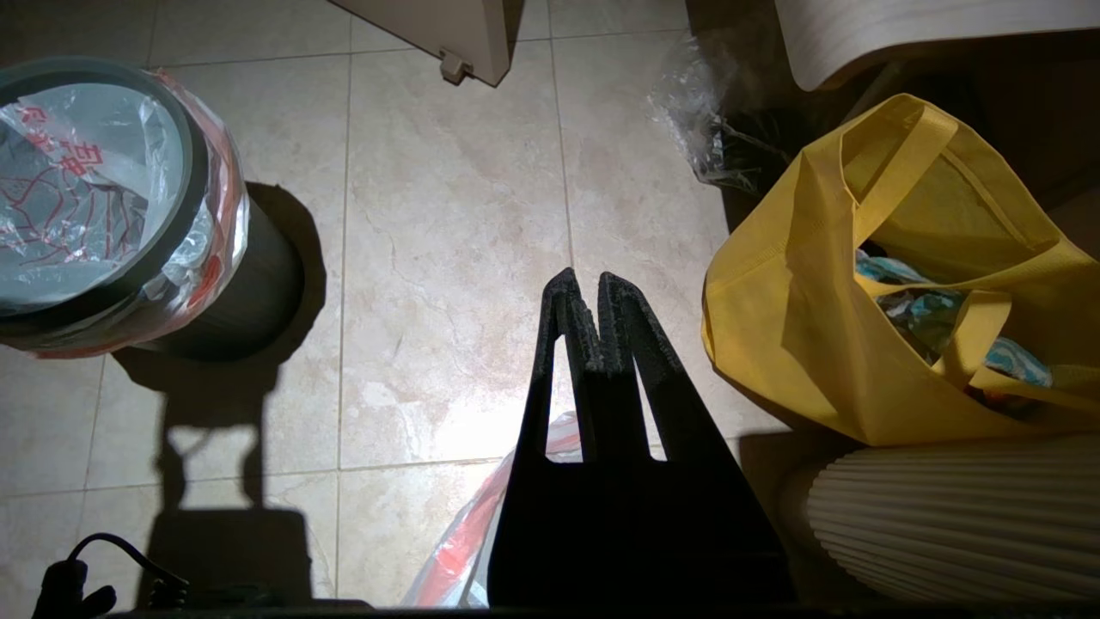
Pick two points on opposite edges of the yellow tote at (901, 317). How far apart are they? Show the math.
True size ≈ 28.3 cm
Edges: (901, 94), (901, 444)
Size in the image = 444 − 94 = 350 px
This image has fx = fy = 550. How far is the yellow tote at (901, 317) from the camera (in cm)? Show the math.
Distance = focal length × true size ÷ size in the image = 550 × 28.3 ÷ 350 = 44.5 cm
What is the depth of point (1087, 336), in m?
0.44
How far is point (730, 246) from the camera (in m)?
0.63
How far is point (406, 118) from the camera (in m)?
0.80
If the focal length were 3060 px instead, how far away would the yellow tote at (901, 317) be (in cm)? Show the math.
Distance = focal length × true size ÷ size in the image = 3060 × 28.3 ÷ 350 = 247.4 cm
